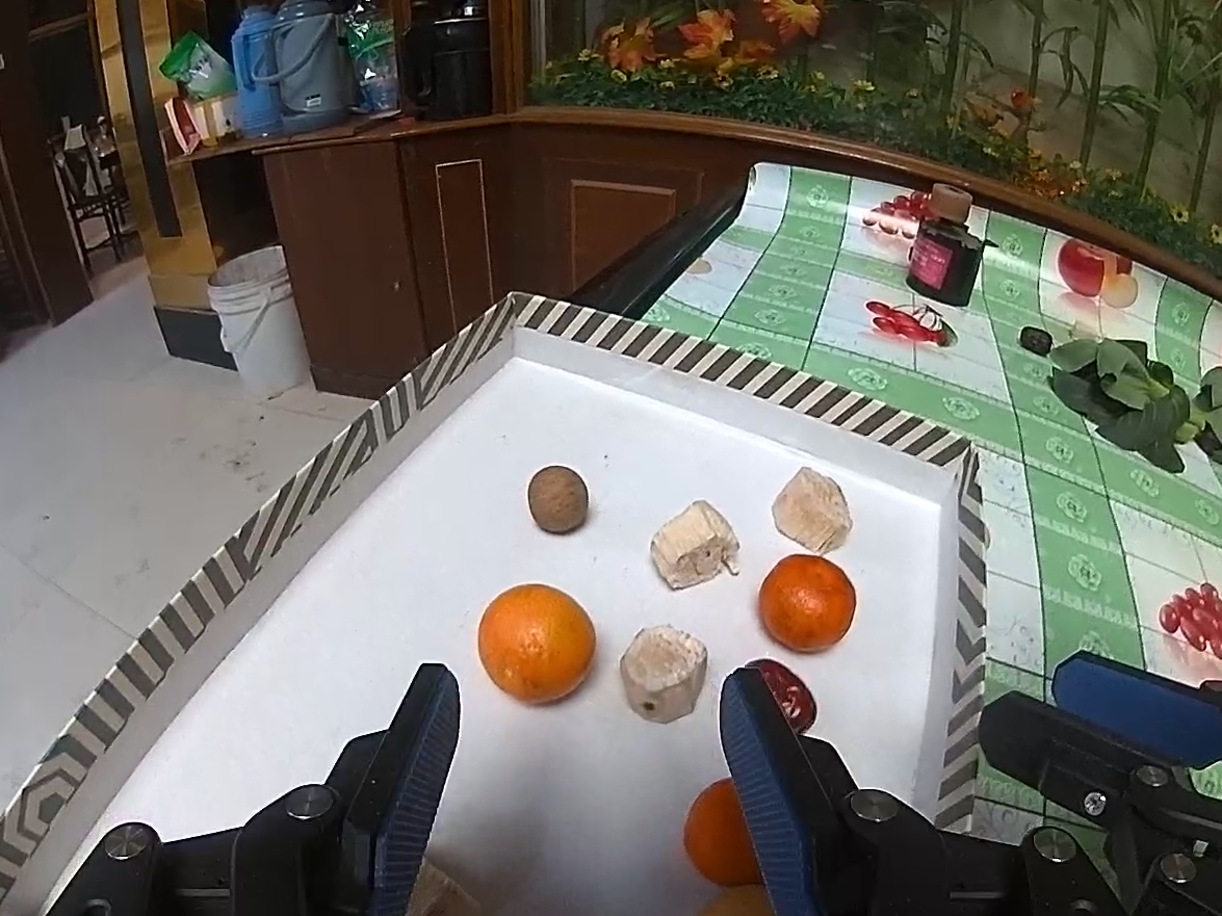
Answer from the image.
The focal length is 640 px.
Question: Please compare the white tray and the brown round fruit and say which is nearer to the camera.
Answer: brown round fruit

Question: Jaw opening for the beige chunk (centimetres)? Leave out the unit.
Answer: 2.6

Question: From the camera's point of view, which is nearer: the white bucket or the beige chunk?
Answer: beige chunk

